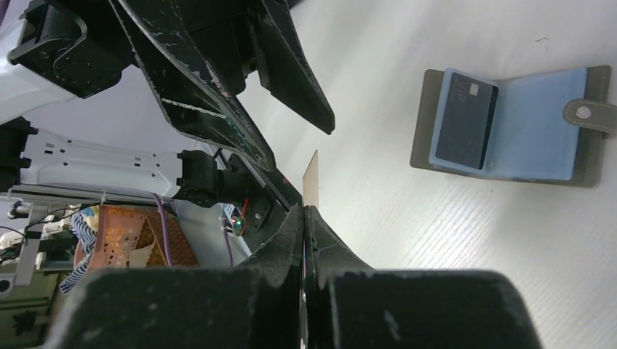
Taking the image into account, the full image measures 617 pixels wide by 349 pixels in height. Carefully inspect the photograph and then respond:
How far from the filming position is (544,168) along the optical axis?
0.869 ft

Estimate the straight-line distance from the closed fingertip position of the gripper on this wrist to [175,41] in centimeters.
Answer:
10.3

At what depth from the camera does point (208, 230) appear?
0.722 meters

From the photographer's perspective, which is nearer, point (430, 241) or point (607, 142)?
point (607, 142)

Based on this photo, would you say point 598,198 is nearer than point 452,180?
Yes

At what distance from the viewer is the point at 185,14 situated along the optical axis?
175 millimetres

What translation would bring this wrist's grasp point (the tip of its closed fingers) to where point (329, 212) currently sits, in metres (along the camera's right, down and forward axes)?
(0.034, 0.038, 0.314)

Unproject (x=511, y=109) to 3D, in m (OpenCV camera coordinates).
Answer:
(0.196, -0.063, 0.298)

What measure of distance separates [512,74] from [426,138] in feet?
0.357

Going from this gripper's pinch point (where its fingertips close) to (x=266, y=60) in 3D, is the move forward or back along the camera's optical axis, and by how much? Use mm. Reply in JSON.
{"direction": "forward", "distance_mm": 51}

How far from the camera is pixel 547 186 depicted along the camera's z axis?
0.909ft

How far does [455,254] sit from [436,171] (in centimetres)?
9.2

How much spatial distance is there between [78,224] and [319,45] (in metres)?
0.842

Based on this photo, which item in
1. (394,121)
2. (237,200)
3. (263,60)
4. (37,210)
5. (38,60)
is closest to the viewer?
(263,60)

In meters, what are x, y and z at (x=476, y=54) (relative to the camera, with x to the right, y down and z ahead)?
(0.187, -0.134, 0.343)

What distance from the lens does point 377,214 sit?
0.402 m

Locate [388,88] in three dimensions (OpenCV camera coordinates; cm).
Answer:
(10.9, -11.8, 42.3)

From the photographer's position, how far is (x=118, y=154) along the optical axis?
0.461 metres

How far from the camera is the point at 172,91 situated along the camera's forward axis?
0.603 ft

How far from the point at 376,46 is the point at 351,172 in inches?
7.33

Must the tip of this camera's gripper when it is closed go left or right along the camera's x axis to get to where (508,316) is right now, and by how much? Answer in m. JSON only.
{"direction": "right", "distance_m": 0.021}

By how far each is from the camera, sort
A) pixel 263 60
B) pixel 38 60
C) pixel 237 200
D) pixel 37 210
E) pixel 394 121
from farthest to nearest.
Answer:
pixel 37 210 → pixel 237 200 → pixel 394 121 → pixel 38 60 → pixel 263 60

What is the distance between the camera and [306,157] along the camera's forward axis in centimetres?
52.2

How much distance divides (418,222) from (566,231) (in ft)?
0.441

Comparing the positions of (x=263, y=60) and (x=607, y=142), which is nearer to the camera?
(x=263, y=60)

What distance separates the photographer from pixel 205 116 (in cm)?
19.2

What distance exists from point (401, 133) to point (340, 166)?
0.103 meters
